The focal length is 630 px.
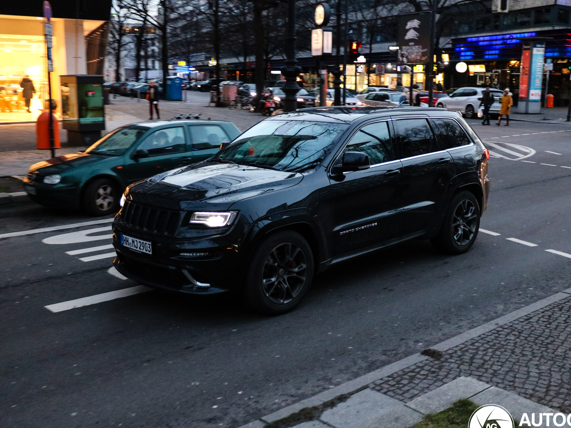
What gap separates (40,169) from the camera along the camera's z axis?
9966 mm

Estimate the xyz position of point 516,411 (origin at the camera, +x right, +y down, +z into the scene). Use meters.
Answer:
(1.38, 1.18, 3.77)

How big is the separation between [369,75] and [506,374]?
6641cm

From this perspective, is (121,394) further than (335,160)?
No

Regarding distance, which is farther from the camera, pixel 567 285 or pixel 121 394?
pixel 567 285

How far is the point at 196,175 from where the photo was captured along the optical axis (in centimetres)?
606

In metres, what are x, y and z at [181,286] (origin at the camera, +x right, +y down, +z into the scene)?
(-0.90, 0.63, 5.41)

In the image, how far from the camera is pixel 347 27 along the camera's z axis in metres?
31.0

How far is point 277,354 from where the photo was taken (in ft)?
16.1

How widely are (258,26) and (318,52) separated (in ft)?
51.5

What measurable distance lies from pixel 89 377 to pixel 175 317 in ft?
4.18

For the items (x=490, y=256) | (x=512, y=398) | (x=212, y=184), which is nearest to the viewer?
(x=512, y=398)

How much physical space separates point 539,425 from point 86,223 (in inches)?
301

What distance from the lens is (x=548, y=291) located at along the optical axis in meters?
6.49

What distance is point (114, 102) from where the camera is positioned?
43.4 meters

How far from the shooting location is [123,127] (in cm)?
1104

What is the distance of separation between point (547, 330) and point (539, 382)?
105 cm

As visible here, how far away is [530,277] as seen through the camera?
22.8 feet

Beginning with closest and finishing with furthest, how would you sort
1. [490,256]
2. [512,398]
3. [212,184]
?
[512,398] → [212,184] → [490,256]

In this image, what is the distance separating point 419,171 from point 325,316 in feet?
7.25

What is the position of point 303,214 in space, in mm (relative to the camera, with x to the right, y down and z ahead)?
(162, 8, 5709)

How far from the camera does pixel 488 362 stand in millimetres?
4560
